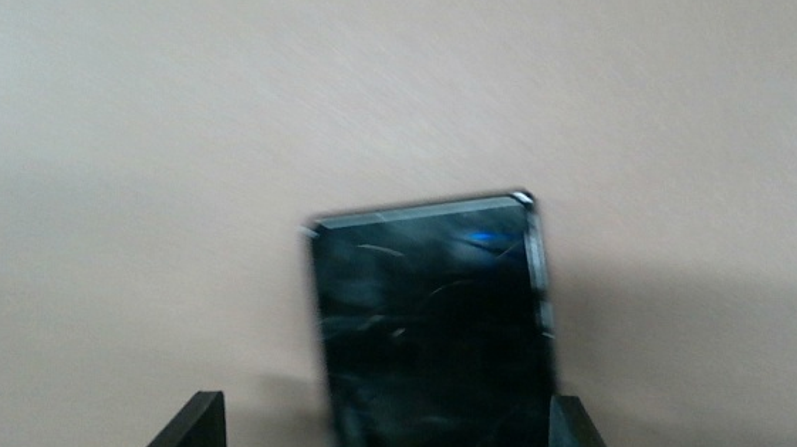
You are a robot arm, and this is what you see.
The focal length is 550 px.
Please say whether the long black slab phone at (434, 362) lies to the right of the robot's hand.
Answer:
Yes
